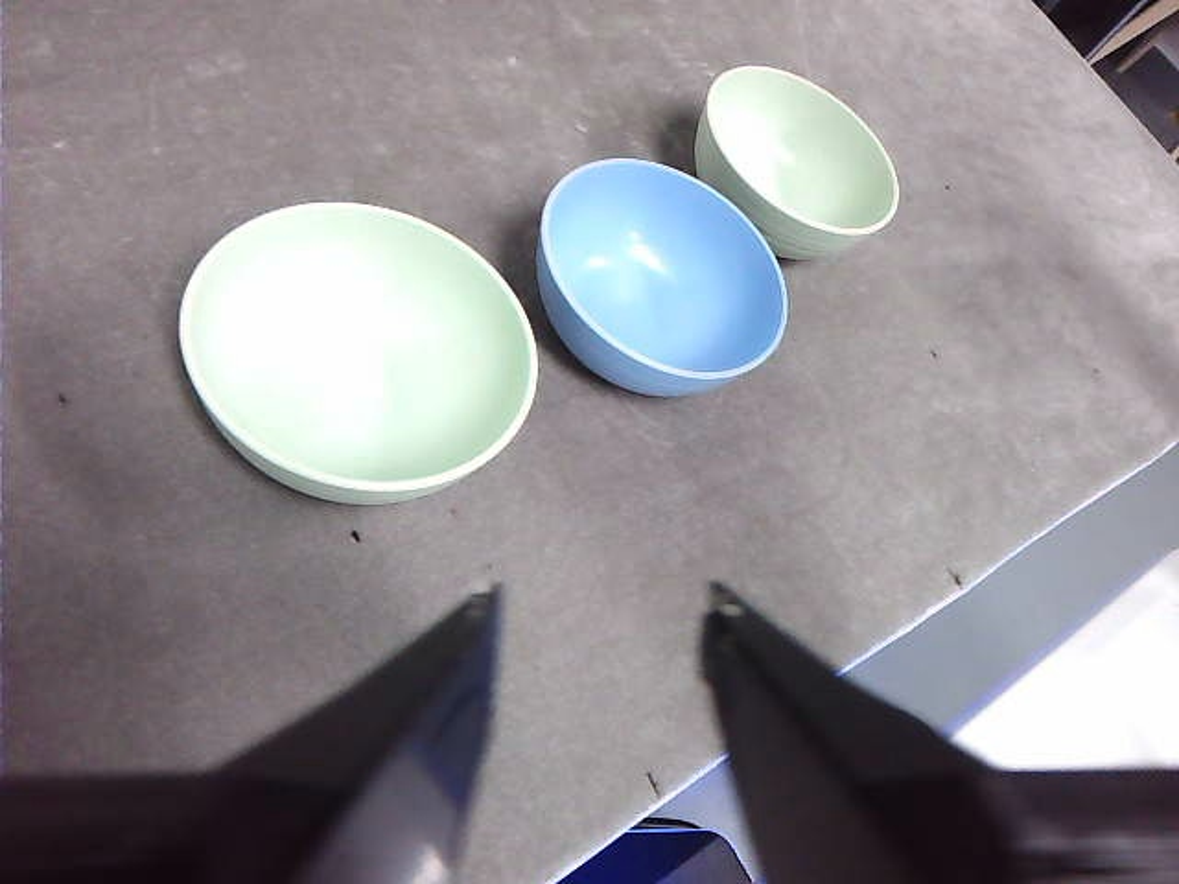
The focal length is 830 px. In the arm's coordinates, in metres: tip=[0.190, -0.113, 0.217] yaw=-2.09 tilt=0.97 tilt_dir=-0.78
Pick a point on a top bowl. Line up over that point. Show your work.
Top bowl: at (660, 280)
Spot straight below the gripper: (398, 822)
Gap right in the image ≈ 0.109 m
Gap up in the image ≈ 0.287 m
Image right, in the arm's axes = (cos(yaw), sin(yaw)) = (cos(-2.09), sin(-2.09)) = (-0.496, -0.868)
Image up, in the arm's axes = (-sin(yaw), cos(yaw)) = (0.868, -0.496)
Move = gap right · image right + gap up · image up = 0.109 · (-0.496, -0.868) + 0.287 · (0.868, -0.496) = (0.195, -0.237) m
New position = tip + move = (0.190, -0.113) + (0.195, -0.237) = (0.385, -0.350) m
Distance to move = √(0.195² + (-0.237)²) = 0.307 m
Already lined up (within 0.02 m)? 0.307 ≥ 0.02, so no
